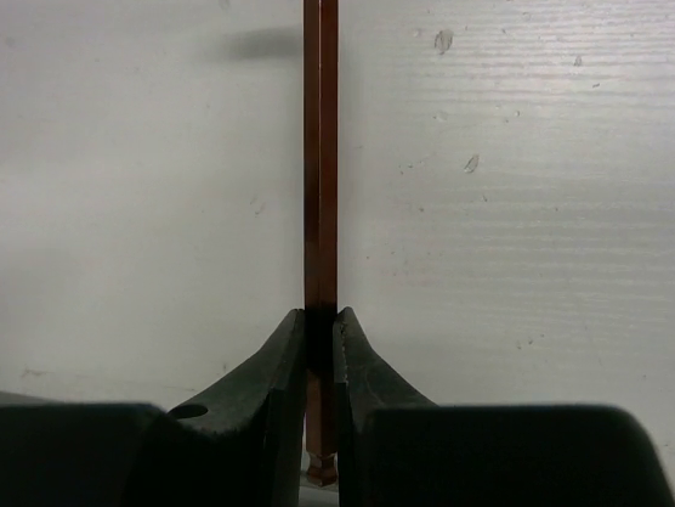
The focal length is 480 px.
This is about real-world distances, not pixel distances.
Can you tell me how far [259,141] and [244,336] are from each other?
0.080 meters

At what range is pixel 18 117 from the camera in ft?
0.730

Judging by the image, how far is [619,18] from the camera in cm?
16.0

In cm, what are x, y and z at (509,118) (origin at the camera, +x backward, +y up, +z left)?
(-17.0, 4.8, -6.1)

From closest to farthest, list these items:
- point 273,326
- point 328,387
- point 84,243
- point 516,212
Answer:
point 328,387
point 516,212
point 273,326
point 84,243

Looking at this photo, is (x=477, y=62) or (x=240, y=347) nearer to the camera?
(x=477, y=62)

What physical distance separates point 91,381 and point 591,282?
215mm

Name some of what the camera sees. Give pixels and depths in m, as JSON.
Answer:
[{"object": "key", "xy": [319, 146], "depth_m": 0.134}]

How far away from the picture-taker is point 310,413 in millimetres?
140

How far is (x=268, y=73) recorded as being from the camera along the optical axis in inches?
7.52

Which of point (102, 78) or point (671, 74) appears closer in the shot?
point (671, 74)

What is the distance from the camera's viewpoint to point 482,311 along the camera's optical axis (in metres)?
0.175

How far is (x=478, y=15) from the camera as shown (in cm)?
17.1

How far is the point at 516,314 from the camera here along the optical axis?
0.172m

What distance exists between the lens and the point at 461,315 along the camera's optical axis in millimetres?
177

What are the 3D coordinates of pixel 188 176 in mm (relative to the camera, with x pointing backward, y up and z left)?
(-202, 32, 62)

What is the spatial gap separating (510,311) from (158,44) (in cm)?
17.9

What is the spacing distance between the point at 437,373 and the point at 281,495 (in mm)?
106
